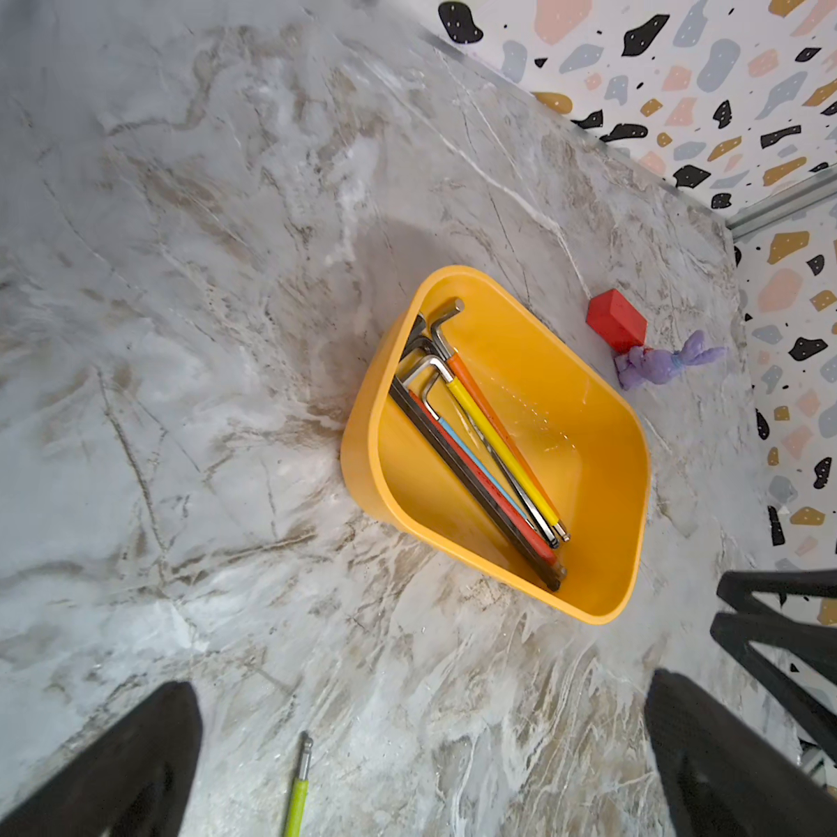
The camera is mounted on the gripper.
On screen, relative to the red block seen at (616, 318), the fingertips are lower.
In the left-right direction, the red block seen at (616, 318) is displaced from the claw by 18.2 cm right.
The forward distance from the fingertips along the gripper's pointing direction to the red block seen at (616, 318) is 38.1 cm.
